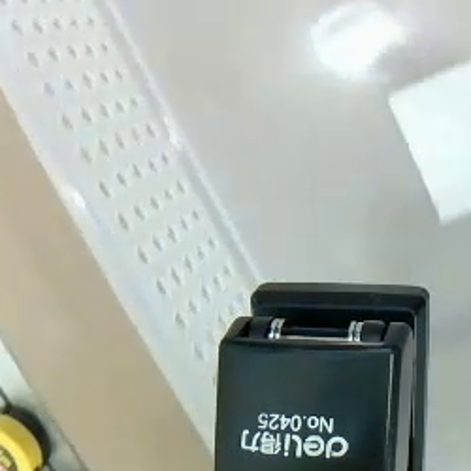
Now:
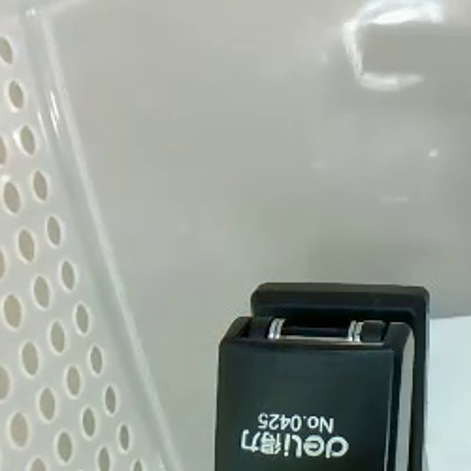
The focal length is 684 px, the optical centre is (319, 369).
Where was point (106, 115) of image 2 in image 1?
[153, 27]
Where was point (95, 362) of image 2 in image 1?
[179, 191]
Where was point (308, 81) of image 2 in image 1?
out of view
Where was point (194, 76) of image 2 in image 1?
out of view
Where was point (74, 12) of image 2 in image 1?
out of view
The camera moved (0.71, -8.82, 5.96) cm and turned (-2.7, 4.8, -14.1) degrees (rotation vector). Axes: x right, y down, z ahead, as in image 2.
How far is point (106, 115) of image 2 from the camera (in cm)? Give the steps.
Same point in image 1: (153, 27)
Lens distortion: too large to triangulate
Depth: about 15.8 cm
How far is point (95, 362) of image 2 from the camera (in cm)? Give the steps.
Same point in image 1: (179, 191)
Lens distortion: too large to triangulate
Depth: about 17.5 cm
